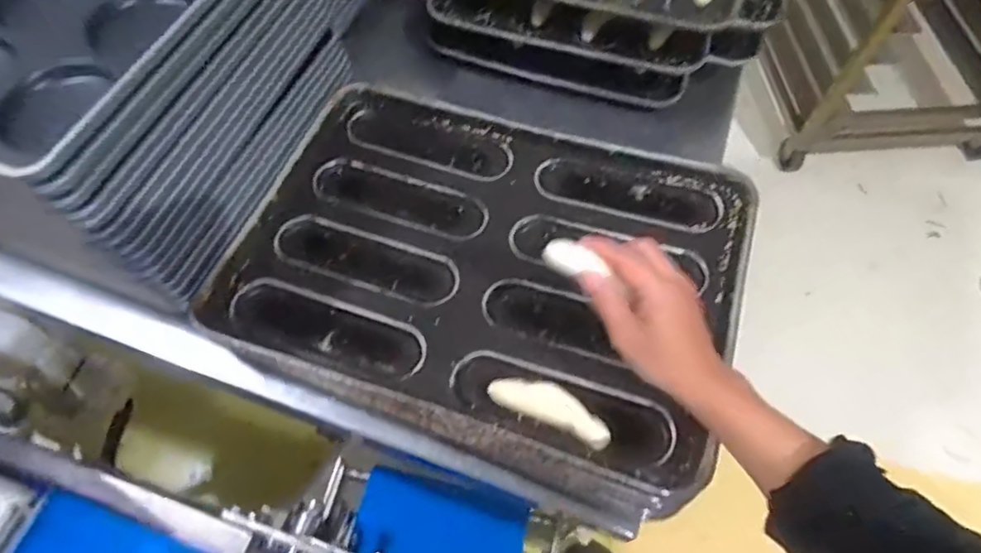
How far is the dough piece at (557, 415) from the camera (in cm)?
54.7
